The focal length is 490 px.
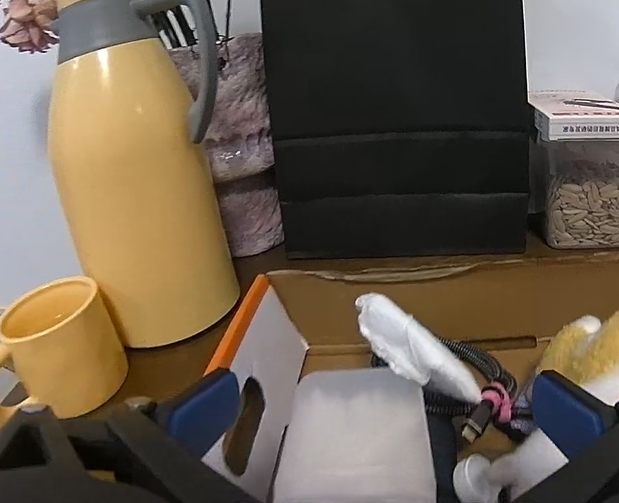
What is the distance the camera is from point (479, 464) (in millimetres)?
210

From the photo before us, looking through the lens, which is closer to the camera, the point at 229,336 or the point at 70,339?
the point at 229,336

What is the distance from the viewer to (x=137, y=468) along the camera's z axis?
0.078 meters

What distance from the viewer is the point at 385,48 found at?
42.1cm

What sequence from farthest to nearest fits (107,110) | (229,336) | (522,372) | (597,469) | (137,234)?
(137,234) → (107,110) → (522,372) → (229,336) → (597,469)

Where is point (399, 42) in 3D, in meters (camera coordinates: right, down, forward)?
(0.079, -0.195, 0.415)

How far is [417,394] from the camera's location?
0.215m

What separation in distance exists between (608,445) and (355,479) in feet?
0.402

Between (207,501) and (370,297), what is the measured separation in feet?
0.603

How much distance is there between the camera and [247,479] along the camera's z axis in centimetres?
23.3

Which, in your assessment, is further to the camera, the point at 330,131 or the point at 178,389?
the point at 330,131

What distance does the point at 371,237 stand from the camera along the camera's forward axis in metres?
0.495

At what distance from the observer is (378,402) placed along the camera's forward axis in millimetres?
208

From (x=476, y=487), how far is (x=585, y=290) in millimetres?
176

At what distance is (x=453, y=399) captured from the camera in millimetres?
238

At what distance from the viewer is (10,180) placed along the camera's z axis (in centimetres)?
74.2

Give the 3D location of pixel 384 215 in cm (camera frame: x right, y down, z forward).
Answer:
(7.5, -3.7, 48.3)

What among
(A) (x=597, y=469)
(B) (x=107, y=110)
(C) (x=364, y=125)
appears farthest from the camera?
(C) (x=364, y=125)

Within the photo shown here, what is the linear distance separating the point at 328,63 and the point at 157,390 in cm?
32.9

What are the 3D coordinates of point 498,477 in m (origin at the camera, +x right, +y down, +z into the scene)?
(0.082, 0.102, 0.187)

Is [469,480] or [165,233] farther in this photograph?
[165,233]

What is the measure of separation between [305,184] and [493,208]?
0.624 ft

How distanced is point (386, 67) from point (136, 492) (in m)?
0.430
